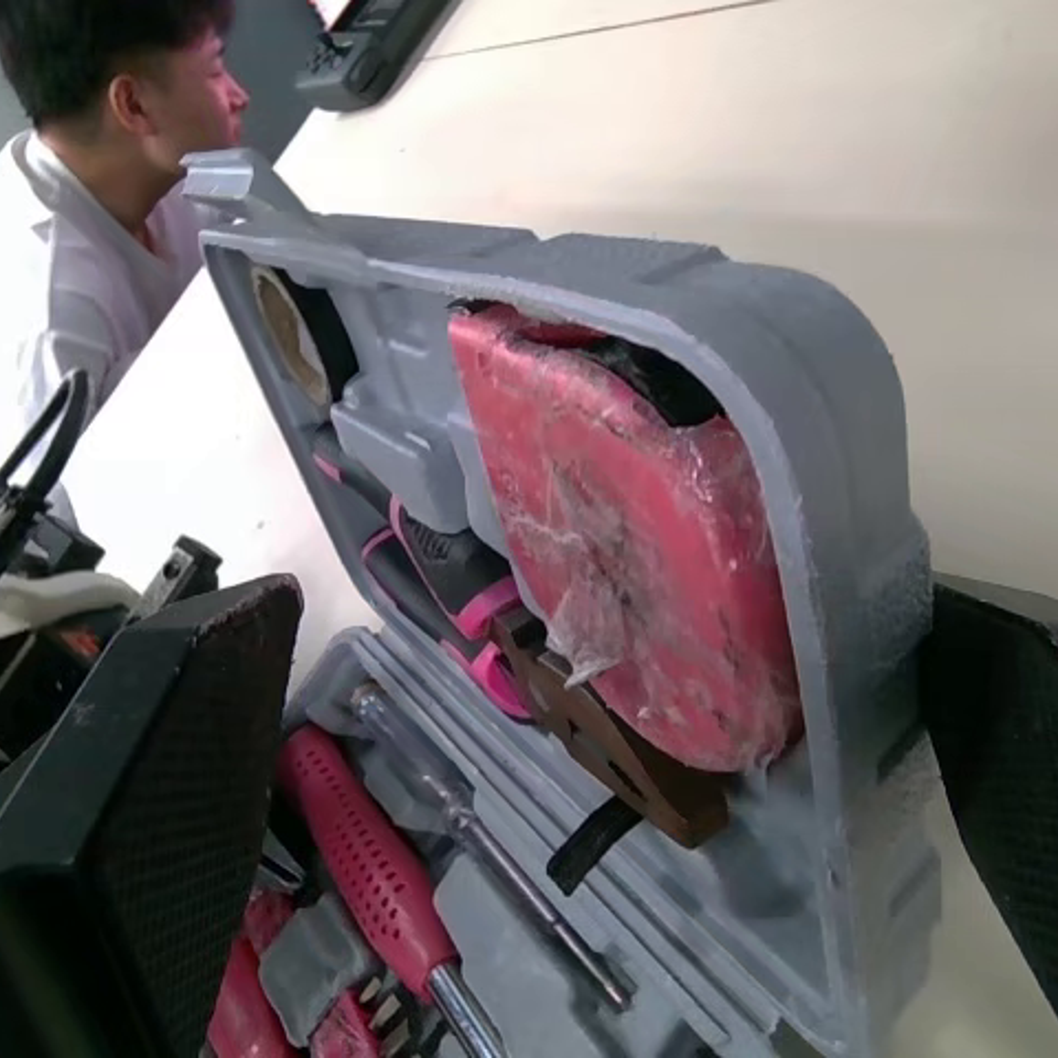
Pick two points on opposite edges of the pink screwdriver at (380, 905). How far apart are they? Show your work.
Physical size: about 2.3 cm
Edges: (355, 920), (428, 878)
Size in the image = sqrt((428 - 355)^2 + (920 - 878)^2) = 84 px
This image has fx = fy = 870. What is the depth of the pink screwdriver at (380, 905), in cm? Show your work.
Distance = focal length * physical size / size in the image = 870 * 2.3 / 84 = 23.8 cm
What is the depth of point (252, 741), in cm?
8.4
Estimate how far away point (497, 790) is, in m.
0.212
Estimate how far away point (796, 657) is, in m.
0.077
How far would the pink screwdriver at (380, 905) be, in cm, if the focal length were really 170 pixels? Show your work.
Distance = focal length * physical size / size in the image = 170 * 2.3 / 84 = 4.7 cm
